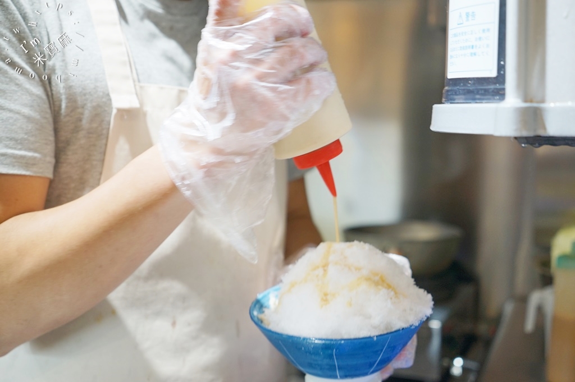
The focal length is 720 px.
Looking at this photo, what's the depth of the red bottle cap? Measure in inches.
Close to 26.7 in.
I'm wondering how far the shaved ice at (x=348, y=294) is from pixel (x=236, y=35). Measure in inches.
10.2 in
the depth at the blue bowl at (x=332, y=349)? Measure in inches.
24.6 in from the camera.
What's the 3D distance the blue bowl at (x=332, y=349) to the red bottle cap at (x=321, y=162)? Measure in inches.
I get 6.8 in.
